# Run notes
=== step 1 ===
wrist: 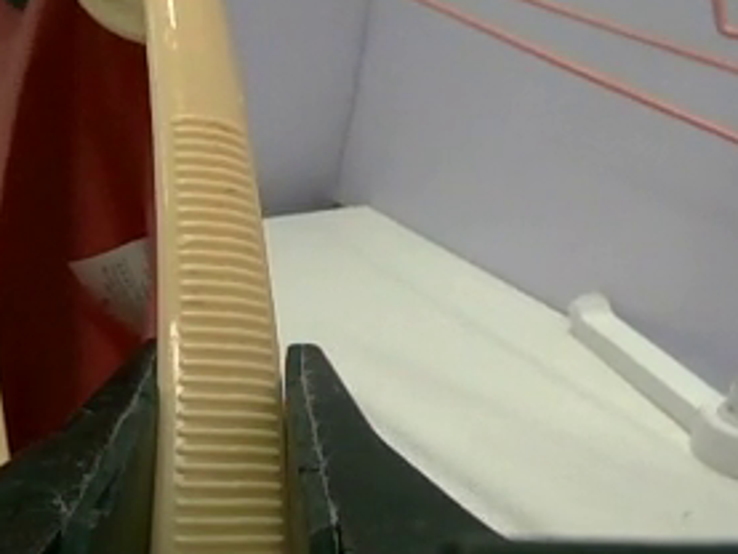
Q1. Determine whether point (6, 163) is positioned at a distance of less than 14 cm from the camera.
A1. no

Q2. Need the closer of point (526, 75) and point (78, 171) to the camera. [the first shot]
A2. point (78, 171)

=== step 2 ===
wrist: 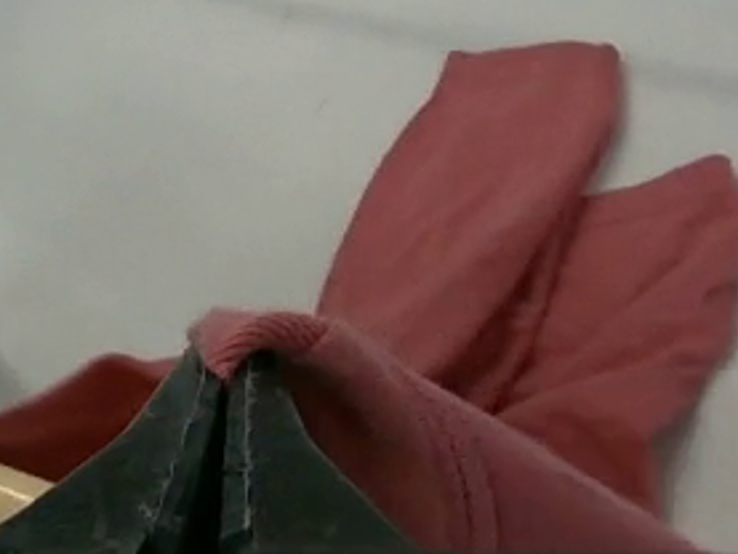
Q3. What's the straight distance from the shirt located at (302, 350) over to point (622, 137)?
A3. 42.7 cm

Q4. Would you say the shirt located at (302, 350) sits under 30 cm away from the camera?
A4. yes

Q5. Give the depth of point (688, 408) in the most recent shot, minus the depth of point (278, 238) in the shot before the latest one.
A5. -49.5 cm

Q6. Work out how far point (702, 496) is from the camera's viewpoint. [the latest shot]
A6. 43.1 cm

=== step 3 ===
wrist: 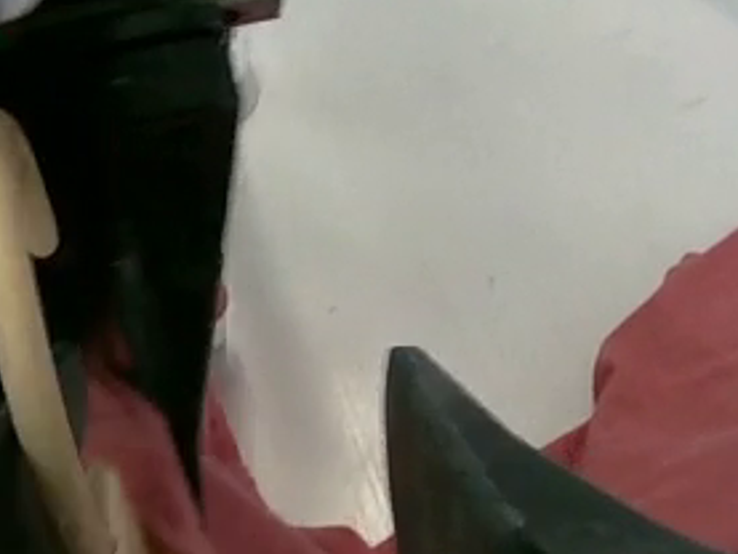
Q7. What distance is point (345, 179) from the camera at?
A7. 55.8 cm

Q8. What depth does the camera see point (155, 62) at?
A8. 15.6 cm

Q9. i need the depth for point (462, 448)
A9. 10.3 cm

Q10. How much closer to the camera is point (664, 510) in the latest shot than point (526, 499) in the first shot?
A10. 20.3 cm

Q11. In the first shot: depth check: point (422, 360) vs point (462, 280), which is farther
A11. point (462, 280)

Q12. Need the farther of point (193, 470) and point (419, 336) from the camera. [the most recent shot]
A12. point (419, 336)

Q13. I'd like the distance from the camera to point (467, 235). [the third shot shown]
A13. 52.7 cm

